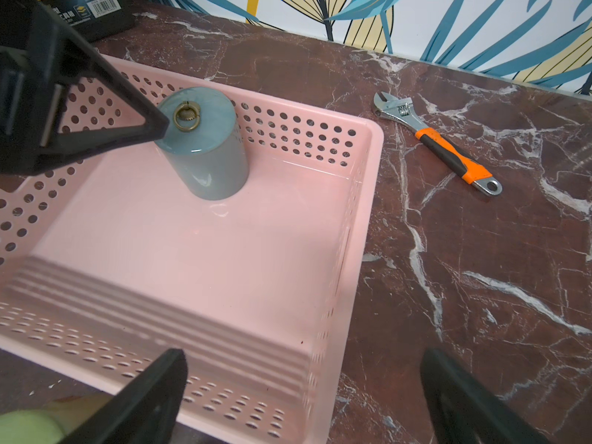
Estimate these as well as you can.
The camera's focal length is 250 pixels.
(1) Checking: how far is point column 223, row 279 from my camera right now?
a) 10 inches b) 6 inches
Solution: a
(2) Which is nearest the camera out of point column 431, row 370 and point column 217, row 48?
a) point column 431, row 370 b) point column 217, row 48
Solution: a
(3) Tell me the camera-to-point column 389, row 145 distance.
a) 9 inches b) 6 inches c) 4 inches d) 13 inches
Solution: d
